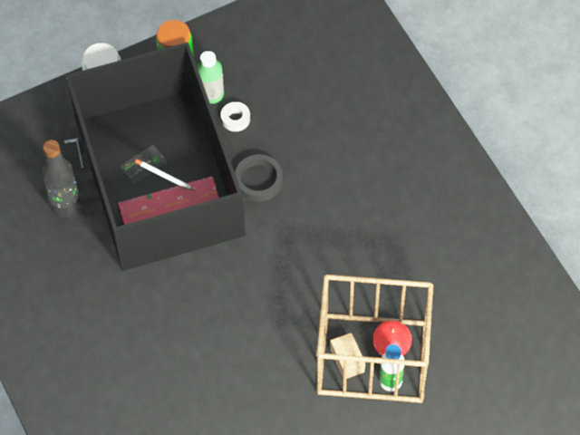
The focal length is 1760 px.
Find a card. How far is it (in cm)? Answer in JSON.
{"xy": [147, 158], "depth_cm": 366.3}
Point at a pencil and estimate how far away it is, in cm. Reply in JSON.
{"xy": [163, 174], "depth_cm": 349.7}
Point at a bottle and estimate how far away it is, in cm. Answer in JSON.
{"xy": [391, 368], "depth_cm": 331.9}
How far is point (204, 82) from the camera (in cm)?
366.5
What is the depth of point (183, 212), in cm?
341.4
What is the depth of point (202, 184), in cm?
353.3
